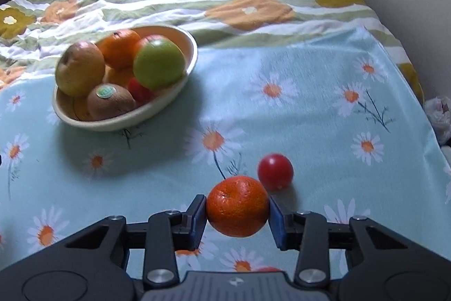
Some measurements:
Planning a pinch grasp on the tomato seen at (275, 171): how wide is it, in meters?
Approximately 0.031 m.
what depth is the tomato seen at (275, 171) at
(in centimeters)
Somewhere near 21.4 cm.
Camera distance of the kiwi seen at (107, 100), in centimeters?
Looks like 24.8 cm.
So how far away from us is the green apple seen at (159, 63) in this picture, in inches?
9.8 in or so.
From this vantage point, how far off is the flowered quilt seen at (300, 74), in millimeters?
I'd say 319 mm.
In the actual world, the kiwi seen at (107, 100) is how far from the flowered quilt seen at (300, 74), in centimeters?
About 23.3 cm, straight-line.
